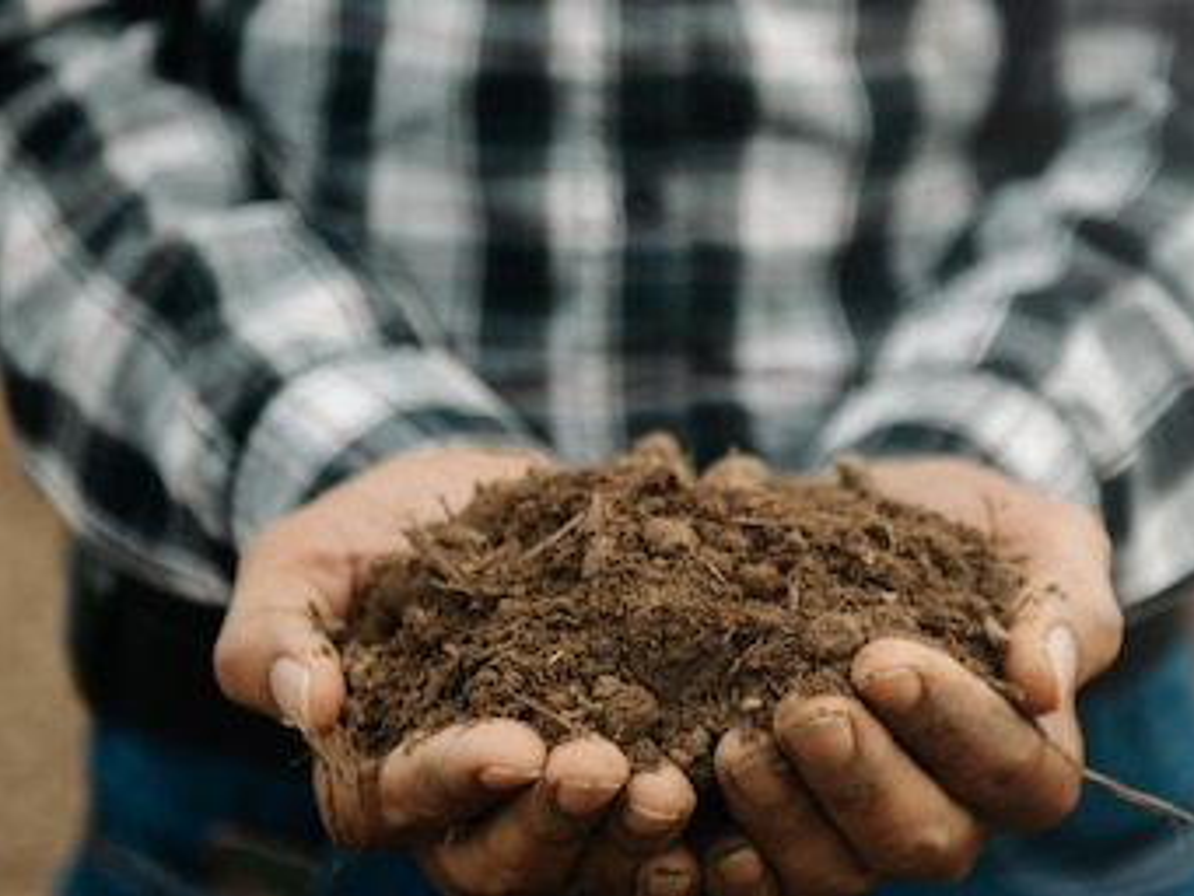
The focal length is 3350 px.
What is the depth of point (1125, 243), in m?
1.037
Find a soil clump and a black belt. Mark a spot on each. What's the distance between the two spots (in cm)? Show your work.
Soil clump: at (656, 607), depth ≈ 93.8 cm
Black belt: at (183, 698), depth ≈ 101.8 cm
Offset in the image plane ≈ 14.9 cm
Depth offset = 101.8 - 93.8 = 8.0 cm
Distance = sqrt(offset in the image plane^2 + depth offset^2) = sqrt(14.9^2 + 8.0^2) = 16.9 cm
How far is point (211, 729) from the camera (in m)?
1.014
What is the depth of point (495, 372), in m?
1.036
